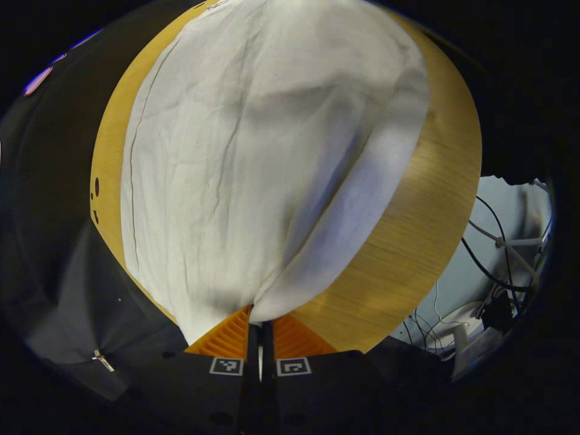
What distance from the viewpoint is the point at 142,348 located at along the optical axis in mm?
313

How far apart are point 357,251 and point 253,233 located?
69mm

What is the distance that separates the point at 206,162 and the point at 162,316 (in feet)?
2.010

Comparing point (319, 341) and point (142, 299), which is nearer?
point (319, 341)

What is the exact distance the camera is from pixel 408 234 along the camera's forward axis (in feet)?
0.314

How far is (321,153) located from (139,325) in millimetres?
700

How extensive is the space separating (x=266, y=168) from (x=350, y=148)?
2.10 inches

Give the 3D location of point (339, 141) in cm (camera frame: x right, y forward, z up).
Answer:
(2.8, 9.6, 4.7)

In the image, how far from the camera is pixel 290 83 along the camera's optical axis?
97mm

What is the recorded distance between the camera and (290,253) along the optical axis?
115 mm

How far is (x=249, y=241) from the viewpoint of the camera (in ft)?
0.431

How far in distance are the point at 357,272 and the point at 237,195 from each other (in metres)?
0.099

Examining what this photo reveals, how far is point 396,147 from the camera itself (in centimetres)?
8.1

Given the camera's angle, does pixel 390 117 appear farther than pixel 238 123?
No

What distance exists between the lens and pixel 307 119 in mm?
102

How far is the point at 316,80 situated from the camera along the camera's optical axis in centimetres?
9.1

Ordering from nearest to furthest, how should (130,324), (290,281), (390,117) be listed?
(390,117) → (290,281) → (130,324)

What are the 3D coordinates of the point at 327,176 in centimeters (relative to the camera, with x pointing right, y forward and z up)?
(2.0, 10.1, 2.5)

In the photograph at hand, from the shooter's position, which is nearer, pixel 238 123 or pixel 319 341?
pixel 319 341

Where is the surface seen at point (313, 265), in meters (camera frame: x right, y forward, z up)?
(0.014, 0.105, -0.030)

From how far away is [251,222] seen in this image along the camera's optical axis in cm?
12.9

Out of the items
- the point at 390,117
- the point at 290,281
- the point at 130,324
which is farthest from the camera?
the point at 130,324

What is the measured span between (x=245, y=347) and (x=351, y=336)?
0.084m
